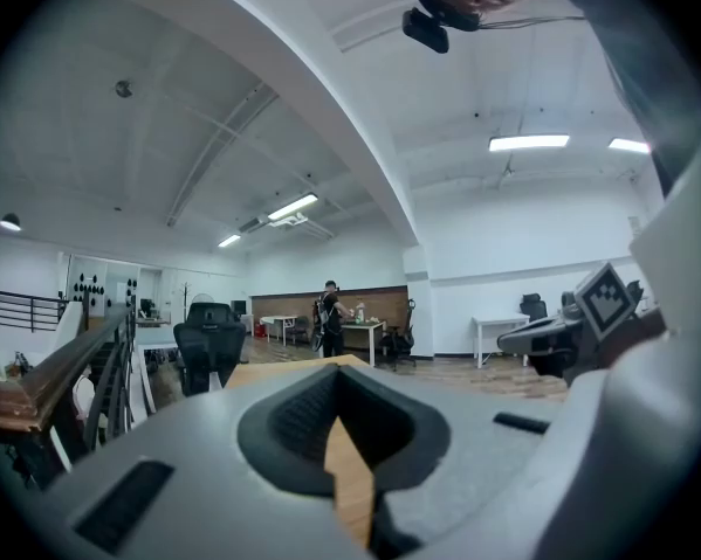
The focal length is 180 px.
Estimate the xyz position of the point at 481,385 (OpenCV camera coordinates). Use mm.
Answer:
(1642, 1310, 1749)

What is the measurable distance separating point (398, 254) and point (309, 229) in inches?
79.52

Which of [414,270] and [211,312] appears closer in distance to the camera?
[211,312]

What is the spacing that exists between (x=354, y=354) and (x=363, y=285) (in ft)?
4.87

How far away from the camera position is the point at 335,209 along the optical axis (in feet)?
12.53

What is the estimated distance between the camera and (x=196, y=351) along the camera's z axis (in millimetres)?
932

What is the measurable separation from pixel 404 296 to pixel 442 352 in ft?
4.21

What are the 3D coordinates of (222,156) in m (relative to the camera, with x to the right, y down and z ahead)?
(-1.942, -1.921, 1.986)

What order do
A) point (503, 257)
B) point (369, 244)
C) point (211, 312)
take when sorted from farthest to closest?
point (369, 244) → point (503, 257) → point (211, 312)

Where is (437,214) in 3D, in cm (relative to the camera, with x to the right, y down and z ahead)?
(167.1, -124.9, 310.8)

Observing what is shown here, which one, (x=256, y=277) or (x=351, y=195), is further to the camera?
(x=256, y=277)

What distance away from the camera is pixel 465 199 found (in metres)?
2.88

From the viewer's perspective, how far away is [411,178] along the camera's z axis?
9.595 ft

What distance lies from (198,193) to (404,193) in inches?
154.68

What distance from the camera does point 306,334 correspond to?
4.41 metres

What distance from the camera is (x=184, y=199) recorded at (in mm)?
2659

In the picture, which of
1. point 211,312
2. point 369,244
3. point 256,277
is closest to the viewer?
point 211,312

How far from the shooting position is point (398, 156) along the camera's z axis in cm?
222.4

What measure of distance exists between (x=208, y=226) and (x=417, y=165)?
538.2 cm

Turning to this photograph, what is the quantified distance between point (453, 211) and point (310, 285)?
11.922 feet

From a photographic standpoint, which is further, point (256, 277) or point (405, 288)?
point (256, 277)

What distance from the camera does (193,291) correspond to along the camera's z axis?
395.8cm

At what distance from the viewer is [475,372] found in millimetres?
2137
